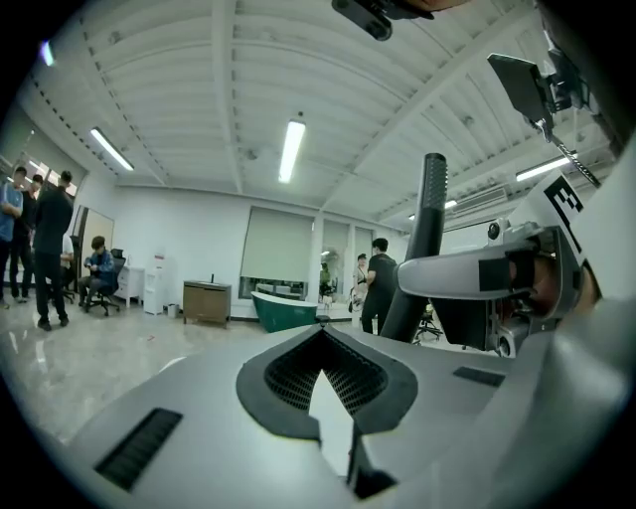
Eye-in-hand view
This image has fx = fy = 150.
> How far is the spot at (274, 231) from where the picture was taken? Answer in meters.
3.319 meters
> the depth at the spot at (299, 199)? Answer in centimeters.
331.3 centimeters
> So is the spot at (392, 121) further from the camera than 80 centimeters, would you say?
yes
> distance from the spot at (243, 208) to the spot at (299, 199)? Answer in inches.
50.6 inches
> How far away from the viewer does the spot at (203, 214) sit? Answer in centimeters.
269.0 centimeters
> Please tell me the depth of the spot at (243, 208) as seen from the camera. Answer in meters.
3.075 meters
